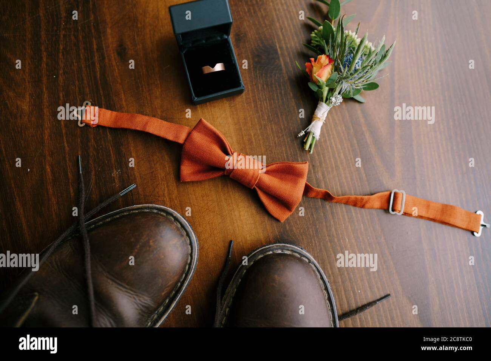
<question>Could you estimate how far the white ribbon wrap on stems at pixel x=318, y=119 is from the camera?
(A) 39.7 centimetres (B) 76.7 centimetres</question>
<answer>(A) 39.7 centimetres</answer>
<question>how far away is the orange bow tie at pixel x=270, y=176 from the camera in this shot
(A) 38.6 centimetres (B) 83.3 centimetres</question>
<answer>(A) 38.6 centimetres</answer>
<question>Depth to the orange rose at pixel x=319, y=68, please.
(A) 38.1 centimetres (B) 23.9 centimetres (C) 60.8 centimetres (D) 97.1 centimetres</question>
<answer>(A) 38.1 centimetres</answer>
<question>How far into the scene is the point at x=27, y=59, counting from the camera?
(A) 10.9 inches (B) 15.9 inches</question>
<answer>(B) 15.9 inches</answer>
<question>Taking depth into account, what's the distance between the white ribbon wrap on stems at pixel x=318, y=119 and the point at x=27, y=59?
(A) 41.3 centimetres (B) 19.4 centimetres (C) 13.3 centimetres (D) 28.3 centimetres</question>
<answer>(D) 28.3 centimetres</answer>
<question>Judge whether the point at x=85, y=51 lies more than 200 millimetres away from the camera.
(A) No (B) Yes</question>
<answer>(B) Yes</answer>
